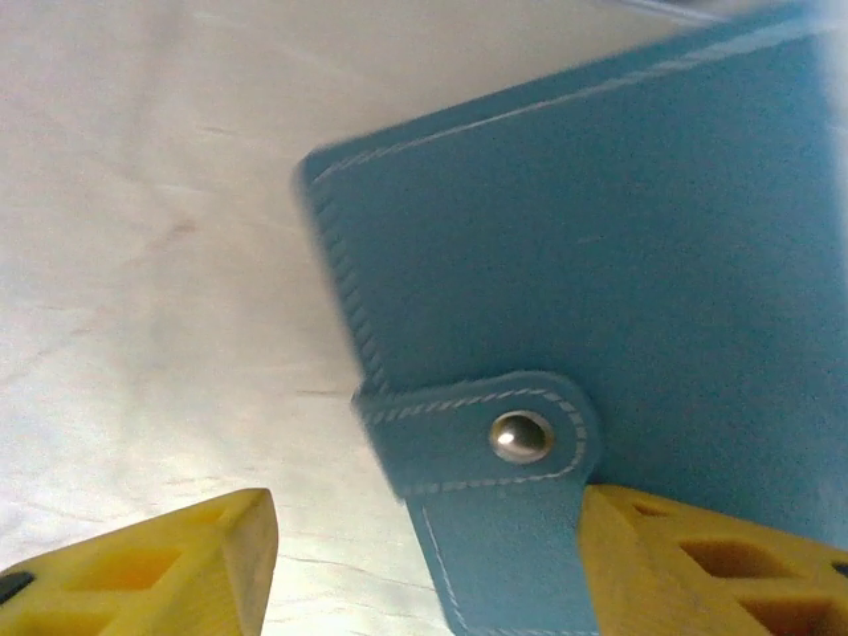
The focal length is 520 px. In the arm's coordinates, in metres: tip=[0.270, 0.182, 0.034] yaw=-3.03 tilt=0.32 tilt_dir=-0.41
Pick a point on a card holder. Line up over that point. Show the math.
Card holder: at (596, 265)
Where the gripper would land: (429, 508)
Gap right in the image ≈ 0.025 m
Gap up in the image ≈ 0.045 m
Image right, in the arm's axes = (cos(yaw), sin(yaw)) = (cos(-3.03), sin(-3.03)) = (-0.994, -0.111)
Image up, in the arm's axes = (-sin(yaw), cos(yaw)) = (0.111, -0.994)
Move = gap right * image right + gap up * image up = 0.025 * (-0.994, -0.111) + 0.045 * (0.111, -0.994) = (-0.020, -0.048) m
Target = tip + move = (0.270, 0.182) + (-0.020, -0.048) = (0.250, 0.134) m
Distance to move = sqrt((-0.020)^2 + (-0.048)^2) = 0.052 m
Lined up before moving (within 0.02 m)? 0.052 >= 0.02, so no
